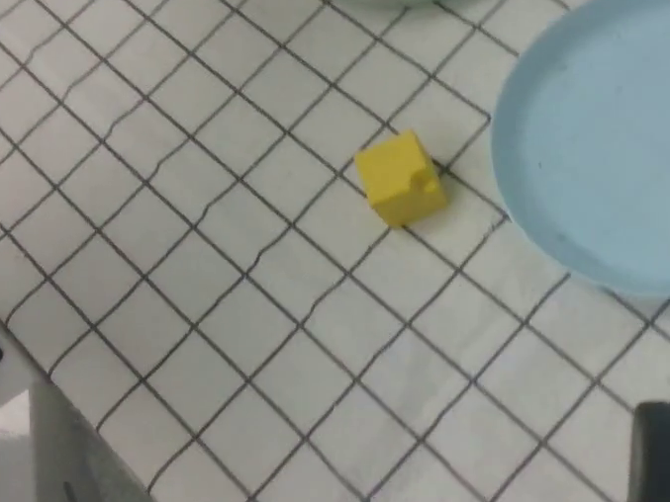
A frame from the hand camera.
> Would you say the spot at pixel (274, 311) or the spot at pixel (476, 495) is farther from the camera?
the spot at pixel (274, 311)
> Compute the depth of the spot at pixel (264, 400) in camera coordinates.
roughly 48.6cm
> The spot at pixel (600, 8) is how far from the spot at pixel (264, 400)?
roughly 28.3cm
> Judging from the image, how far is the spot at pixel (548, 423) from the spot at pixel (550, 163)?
roughly 13.9cm
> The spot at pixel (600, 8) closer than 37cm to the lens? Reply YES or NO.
NO
